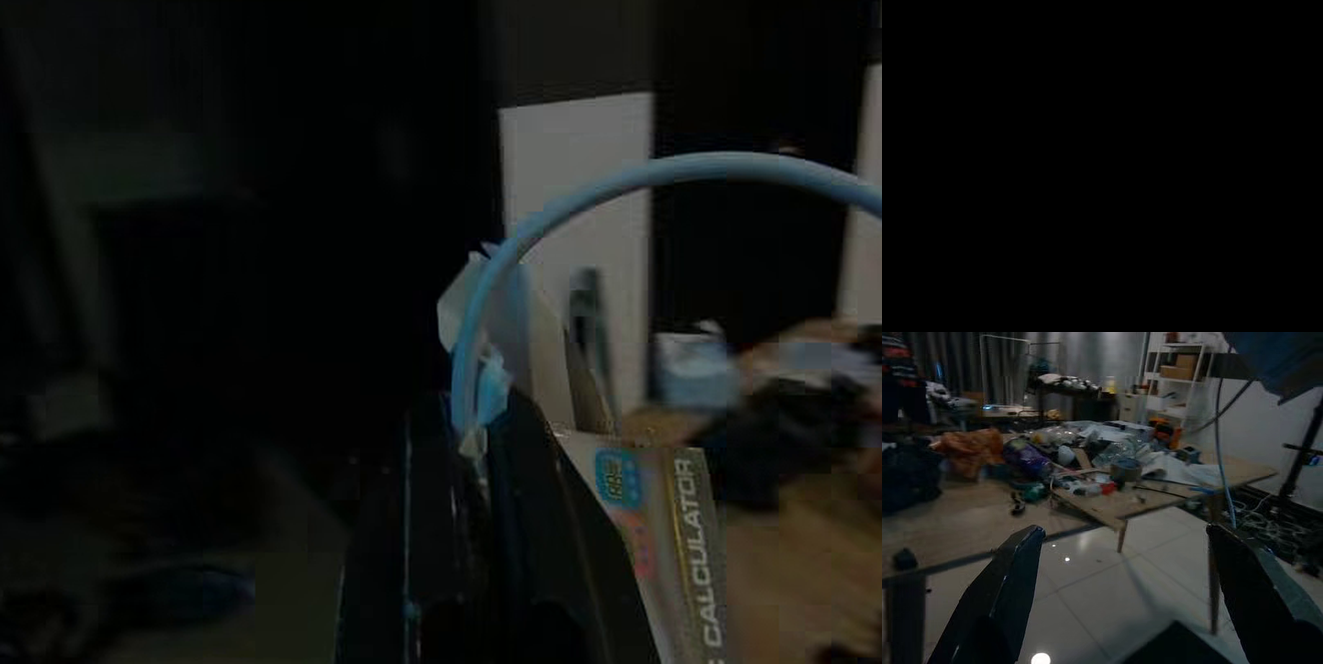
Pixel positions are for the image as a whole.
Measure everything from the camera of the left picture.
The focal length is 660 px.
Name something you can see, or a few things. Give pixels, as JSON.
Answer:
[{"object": "pale blue looped cable", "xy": [676, 169]}]

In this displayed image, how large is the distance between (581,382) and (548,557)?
0.064m

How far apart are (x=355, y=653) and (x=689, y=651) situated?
0.065 metres

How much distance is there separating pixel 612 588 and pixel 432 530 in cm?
1.9

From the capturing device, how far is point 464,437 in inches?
3.41

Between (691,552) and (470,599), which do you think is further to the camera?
(691,552)

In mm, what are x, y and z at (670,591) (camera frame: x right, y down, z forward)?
(36, 41, 108)

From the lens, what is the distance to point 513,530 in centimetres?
7.3

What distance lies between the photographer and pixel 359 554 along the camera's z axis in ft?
0.237

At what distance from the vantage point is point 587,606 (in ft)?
0.213

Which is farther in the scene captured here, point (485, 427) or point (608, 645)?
point (485, 427)

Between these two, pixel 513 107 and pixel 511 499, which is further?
pixel 513 107

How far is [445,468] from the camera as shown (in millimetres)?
79

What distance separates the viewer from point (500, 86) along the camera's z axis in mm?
924

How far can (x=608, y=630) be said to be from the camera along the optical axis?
6.4cm

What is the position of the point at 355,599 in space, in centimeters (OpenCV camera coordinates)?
(-0.9, 2.7, 6.7)

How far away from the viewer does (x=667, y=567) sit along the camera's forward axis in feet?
0.358
